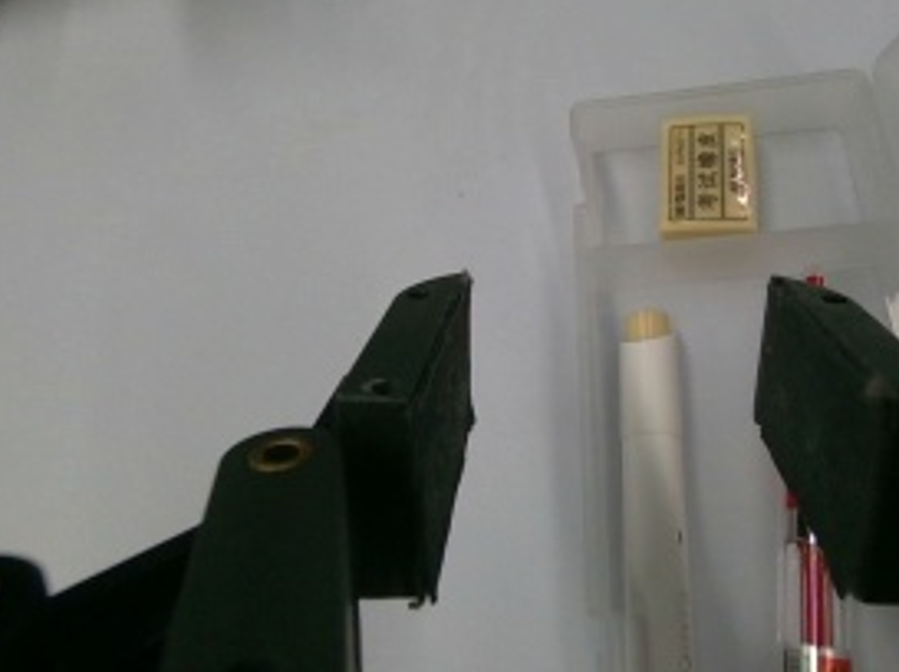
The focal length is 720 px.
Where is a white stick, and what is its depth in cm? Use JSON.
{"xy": [656, 476], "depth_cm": 14.8}
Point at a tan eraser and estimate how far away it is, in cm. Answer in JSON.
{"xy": [706, 176], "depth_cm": 17.1}
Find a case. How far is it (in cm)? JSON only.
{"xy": [597, 235], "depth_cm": 18.4}
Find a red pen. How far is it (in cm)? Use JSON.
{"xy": [808, 588], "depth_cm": 13.3}
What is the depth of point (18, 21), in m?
0.27
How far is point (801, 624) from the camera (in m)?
0.13
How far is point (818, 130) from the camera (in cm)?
18.7
